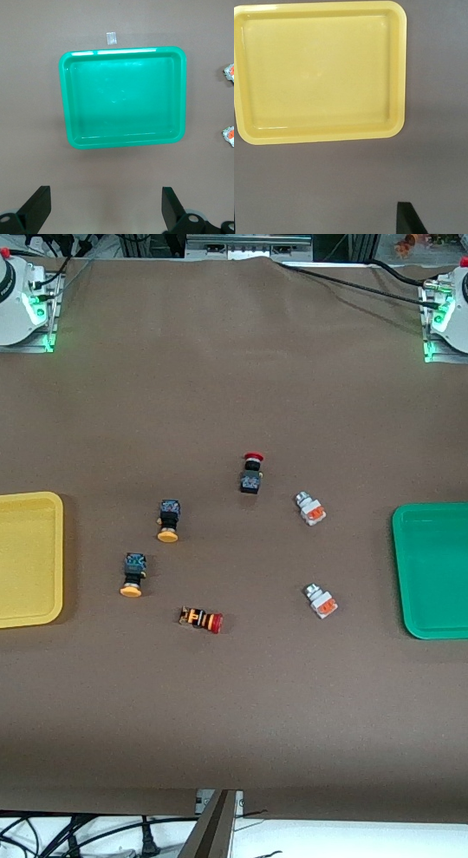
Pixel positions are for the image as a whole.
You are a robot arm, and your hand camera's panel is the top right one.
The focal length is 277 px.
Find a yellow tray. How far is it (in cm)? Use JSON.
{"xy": [235, 70], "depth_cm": 51.3}
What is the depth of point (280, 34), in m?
0.530
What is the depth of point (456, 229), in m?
0.662
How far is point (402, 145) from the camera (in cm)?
60.0
